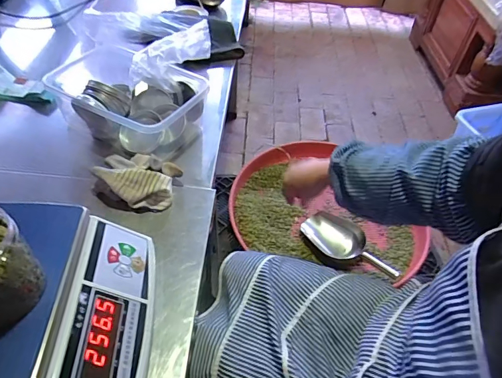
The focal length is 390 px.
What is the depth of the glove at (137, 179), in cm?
67.3
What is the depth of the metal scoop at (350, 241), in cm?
100.6
